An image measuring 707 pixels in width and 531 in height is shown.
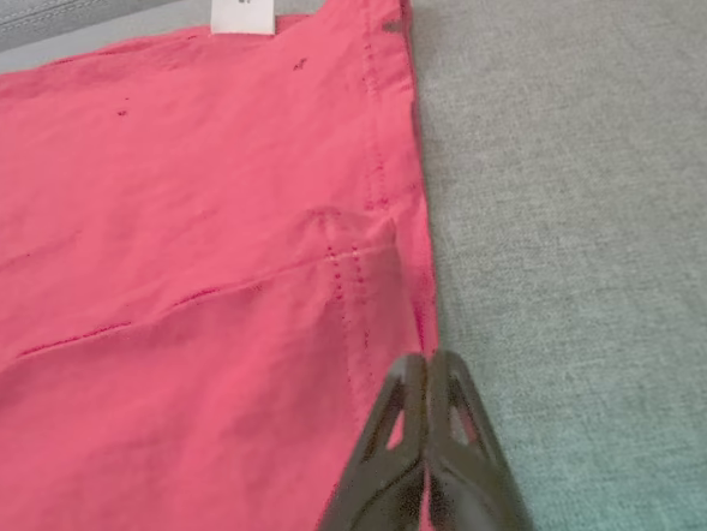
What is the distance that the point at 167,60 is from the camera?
0.860 ft

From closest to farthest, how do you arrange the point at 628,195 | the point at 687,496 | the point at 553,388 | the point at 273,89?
the point at 687,496 → the point at 553,388 → the point at 628,195 → the point at 273,89

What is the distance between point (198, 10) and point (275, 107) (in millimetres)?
134

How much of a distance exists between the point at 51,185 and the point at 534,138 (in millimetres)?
166

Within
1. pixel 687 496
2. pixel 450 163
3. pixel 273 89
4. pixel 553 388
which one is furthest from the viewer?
pixel 273 89

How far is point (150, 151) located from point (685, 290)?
180mm

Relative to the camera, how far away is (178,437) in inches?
5.17

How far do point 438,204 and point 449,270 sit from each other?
0.082ft

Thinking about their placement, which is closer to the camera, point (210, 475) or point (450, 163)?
point (210, 475)

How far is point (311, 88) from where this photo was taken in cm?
22.5

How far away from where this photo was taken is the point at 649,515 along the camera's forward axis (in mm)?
110

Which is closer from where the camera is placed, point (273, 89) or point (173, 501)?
point (173, 501)

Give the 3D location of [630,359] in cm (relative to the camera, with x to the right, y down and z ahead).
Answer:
(6.5, 2.2, 13.2)

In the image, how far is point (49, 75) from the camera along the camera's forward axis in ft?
0.898

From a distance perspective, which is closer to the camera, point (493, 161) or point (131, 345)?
point (131, 345)

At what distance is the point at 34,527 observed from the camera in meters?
0.129

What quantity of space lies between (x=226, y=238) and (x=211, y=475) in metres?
0.076

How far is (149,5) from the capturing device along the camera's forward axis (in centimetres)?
49.1

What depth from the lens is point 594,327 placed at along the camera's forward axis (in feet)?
0.456

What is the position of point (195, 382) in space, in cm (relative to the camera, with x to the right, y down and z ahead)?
(-3.6, 2.7, 13.9)

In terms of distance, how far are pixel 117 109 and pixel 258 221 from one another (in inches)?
4.12

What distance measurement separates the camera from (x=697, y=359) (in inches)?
5.02

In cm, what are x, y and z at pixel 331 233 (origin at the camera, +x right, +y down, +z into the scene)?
(-0.5, -0.7, 14.3)
